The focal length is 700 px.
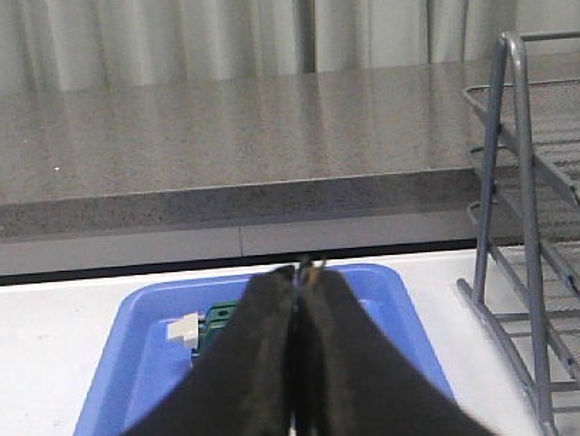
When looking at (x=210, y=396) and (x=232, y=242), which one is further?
(x=232, y=242)

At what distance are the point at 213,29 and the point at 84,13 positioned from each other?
0.784 feet

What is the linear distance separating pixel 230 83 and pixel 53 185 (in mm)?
542

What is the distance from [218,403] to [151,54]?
1.253 metres

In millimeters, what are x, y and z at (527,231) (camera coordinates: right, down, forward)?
(158, 9, 468)

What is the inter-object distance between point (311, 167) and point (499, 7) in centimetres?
69.3

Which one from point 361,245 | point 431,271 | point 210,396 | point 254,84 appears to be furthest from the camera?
point 254,84

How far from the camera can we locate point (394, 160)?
779mm

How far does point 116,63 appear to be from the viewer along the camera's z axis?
1.307 m

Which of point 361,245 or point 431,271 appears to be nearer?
point 431,271

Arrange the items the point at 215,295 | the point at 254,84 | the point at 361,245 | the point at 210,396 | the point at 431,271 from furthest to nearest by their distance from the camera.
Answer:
the point at 254,84, the point at 361,245, the point at 431,271, the point at 215,295, the point at 210,396

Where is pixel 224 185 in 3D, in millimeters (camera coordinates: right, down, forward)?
(-70, -34, 744)

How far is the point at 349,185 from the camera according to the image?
74.5cm

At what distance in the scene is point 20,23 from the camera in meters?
1.282

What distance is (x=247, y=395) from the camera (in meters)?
0.082

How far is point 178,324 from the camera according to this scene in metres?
0.593

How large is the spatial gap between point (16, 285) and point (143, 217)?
160mm

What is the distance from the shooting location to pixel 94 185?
0.775m

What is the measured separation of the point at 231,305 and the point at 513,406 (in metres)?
0.234

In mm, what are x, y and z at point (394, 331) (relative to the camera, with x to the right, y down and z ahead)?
(89, 96, 610)

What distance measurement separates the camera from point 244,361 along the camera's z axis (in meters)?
0.091

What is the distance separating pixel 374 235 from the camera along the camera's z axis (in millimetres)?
779

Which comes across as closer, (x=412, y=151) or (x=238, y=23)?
(x=412, y=151)
